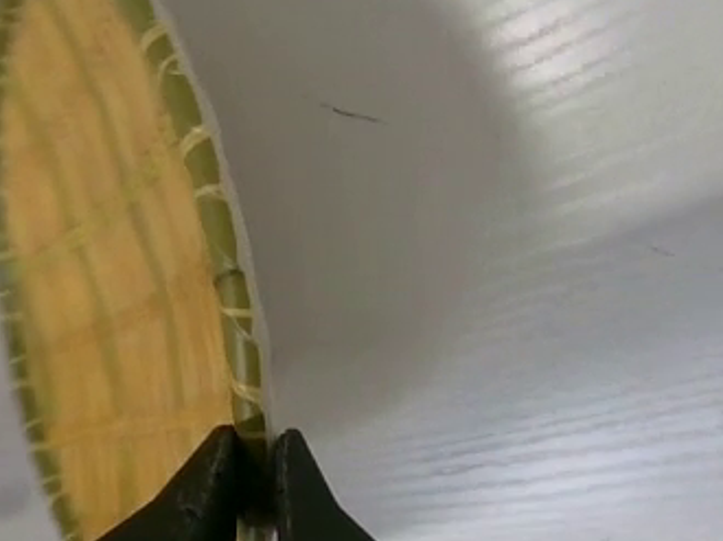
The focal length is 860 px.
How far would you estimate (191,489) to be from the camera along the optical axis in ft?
0.36

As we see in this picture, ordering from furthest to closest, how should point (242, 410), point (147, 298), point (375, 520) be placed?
1. point (375, 520)
2. point (147, 298)
3. point (242, 410)

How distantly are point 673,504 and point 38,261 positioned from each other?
7.28 inches

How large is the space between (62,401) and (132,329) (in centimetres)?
4.9

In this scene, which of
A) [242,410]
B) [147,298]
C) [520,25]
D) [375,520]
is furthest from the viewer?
[375,520]

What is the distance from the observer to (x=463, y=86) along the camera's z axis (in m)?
0.20

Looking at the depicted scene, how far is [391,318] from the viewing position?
8.71 inches

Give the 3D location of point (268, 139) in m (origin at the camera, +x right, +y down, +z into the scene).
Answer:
(-0.024, -0.033, 0.222)

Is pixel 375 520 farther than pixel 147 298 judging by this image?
Yes

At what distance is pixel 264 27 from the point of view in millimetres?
214

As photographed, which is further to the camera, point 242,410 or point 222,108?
point 222,108

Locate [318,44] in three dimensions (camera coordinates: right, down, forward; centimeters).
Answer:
(-1.1, -5.3, 20.9)

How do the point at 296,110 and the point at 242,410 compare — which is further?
the point at 296,110

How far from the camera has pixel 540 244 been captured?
0.20m

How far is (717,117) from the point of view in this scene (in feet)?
0.58

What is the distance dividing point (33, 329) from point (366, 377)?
106mm

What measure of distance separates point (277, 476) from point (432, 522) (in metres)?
0.13

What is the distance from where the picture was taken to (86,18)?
20.5cm

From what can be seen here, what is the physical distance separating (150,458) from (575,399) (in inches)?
4.22

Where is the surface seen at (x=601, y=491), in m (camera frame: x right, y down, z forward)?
(0.058, 0.054, 0.211)

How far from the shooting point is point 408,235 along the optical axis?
213 mm

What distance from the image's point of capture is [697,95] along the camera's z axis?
0.587 ft

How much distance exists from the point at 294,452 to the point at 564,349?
0.316 ft
